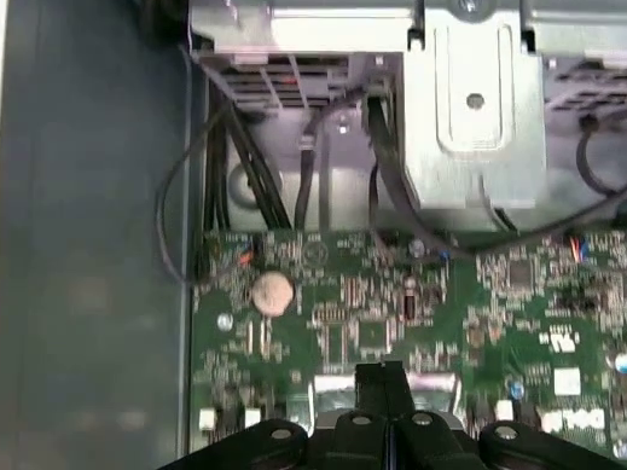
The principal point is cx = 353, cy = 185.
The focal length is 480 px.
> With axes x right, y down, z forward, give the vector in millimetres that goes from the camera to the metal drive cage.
(40, -38, 163)
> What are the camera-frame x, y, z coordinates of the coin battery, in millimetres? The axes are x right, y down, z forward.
(-38, 52, 230)
